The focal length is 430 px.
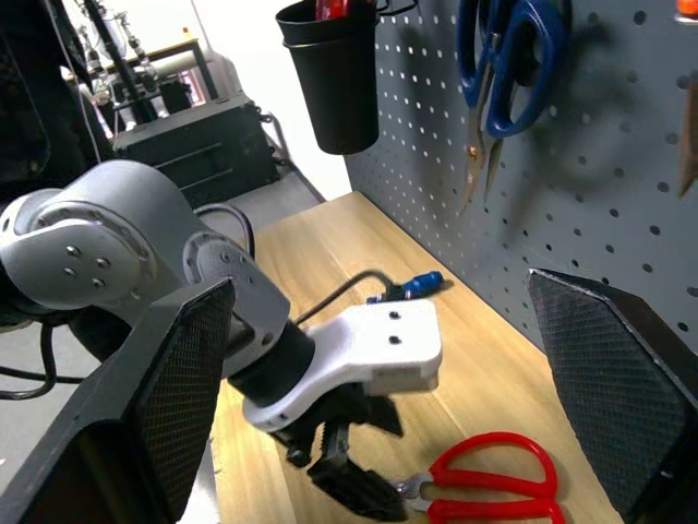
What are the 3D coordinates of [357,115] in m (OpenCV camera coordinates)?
(0.011, -0.127, 0.375)

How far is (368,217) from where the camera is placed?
0.624 meters

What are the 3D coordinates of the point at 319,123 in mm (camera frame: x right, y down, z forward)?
(-23, -124, 389)

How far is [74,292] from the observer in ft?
0.629

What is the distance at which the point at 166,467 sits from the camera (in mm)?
66

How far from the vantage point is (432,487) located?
29.9 centimetres

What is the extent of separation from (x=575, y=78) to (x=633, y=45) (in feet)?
0.114

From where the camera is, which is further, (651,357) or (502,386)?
(502,386)

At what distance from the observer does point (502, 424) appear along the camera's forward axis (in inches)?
12.76

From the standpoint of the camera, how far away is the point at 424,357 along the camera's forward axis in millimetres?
212

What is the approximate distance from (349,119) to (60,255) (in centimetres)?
26.1

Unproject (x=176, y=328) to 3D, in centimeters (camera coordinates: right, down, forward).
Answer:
(-2.9, 1.1, 7.3)

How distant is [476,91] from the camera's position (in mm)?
272

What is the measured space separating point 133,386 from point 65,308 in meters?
0.174

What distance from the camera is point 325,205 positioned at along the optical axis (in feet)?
2.270

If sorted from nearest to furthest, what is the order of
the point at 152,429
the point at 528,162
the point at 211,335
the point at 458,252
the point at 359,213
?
the point at 152,429, the point at 211,335, the point at 528,162, the point at 458,252, the point at 359,213

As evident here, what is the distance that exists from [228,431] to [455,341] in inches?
8.75

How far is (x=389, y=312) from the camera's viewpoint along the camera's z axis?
0.244 meters

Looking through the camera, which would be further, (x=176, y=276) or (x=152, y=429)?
(x=176, y=276)

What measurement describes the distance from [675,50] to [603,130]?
0.167 ft

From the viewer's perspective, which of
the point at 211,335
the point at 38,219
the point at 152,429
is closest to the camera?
the point at 152,429

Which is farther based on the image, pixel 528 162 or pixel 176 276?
pixel 528 162
